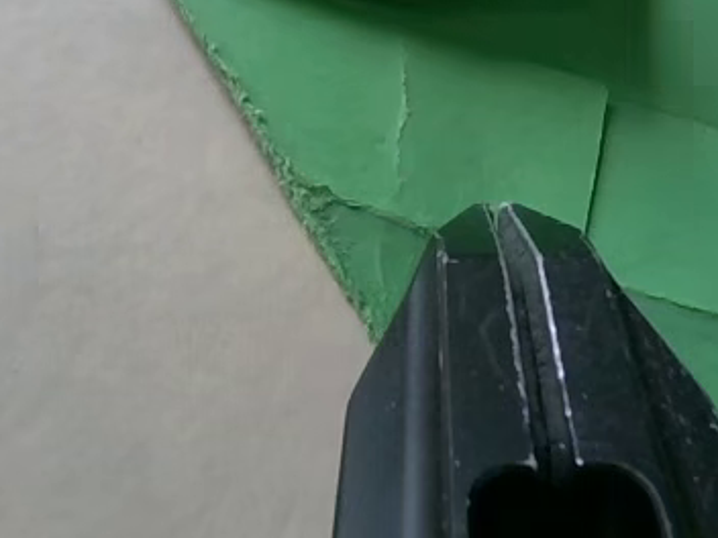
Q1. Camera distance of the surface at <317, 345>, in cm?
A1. I'd say 9.6 cm.

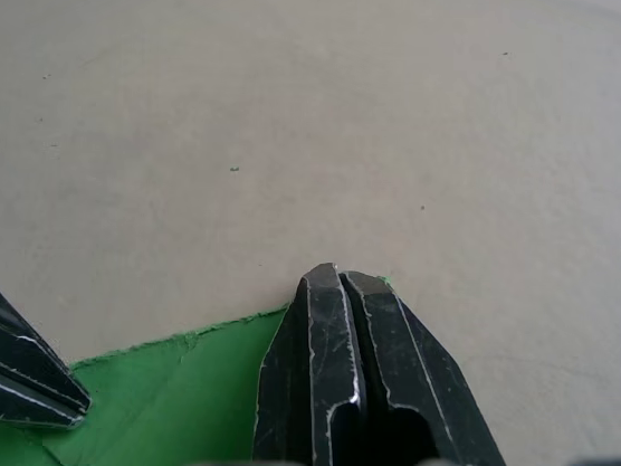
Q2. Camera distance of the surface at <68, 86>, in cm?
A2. I'd say 16.7 cm.

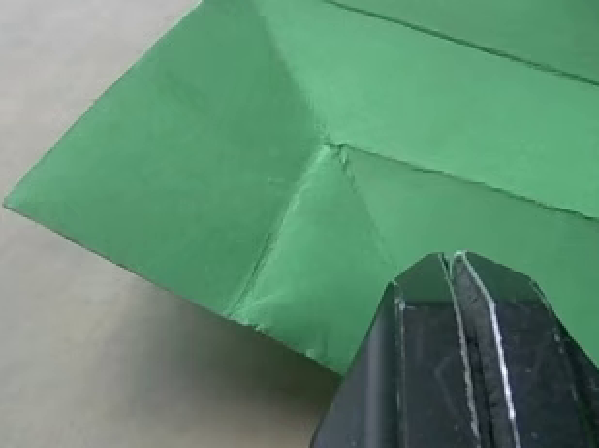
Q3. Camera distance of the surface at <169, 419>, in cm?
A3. I'd say 10.4 cm.

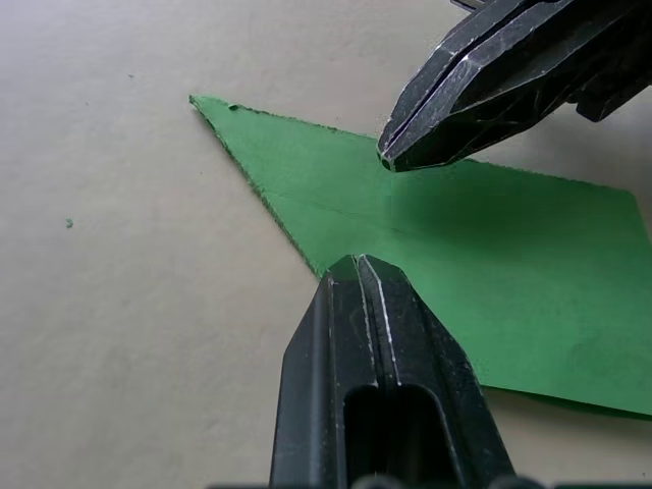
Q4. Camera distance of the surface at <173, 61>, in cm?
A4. I'd say 13.0 cm.

